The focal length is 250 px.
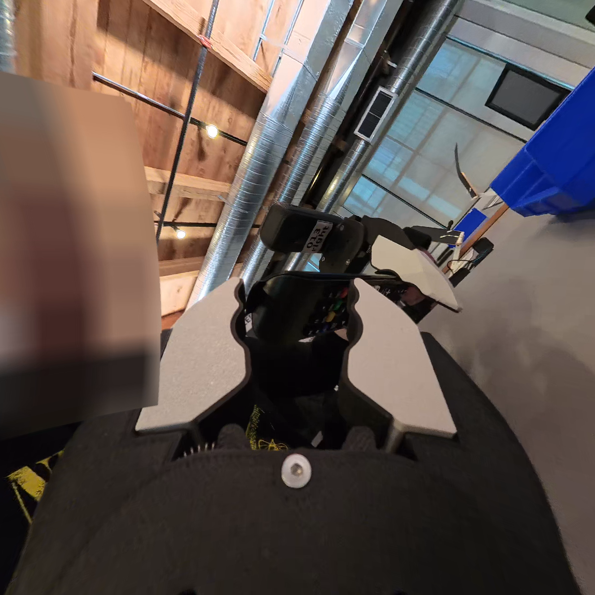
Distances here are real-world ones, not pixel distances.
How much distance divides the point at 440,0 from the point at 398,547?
5.481m

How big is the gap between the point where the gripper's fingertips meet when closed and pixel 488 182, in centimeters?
538.1

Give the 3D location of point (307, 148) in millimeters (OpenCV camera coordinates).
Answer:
(133, -1911, 3198)

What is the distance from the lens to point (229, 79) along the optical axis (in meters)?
2.573

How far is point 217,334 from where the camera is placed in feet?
0.290

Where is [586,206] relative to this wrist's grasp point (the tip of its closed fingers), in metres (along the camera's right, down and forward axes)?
(0.330, -0.096, 0.141)

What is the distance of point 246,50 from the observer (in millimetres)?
2505

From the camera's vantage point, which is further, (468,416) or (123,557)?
(468,416)

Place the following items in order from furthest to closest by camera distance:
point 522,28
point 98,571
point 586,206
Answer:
point 522,28
point 586,206
point 98,571

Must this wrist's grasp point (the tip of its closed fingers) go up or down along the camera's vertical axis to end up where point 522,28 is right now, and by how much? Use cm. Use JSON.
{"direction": "up", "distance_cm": 361.8}

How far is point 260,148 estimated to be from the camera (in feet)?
8.968

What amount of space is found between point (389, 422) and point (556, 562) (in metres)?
0.032

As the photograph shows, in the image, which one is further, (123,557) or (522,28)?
(522,28)

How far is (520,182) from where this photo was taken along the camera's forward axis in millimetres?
398

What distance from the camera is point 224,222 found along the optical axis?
10.509ft

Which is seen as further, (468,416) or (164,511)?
(468,416)

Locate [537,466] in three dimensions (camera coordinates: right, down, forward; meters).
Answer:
(0.118, 0.083, 0.123)

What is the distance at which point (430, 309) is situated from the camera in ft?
2.157

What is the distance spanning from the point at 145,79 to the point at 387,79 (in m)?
3.801

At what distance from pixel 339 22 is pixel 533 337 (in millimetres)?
3389

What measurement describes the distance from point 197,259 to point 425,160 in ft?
14.150

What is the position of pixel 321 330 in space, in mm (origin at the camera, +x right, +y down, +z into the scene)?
(15, 21, 157)

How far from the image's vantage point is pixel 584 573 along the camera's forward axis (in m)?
0.083

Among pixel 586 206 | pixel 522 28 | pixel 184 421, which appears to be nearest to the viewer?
pixel 184 421

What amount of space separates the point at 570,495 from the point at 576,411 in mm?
45

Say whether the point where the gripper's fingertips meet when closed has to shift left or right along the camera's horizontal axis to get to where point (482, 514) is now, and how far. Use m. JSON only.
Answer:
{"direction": "right", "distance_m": 0.033}

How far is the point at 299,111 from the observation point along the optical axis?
8.864ft
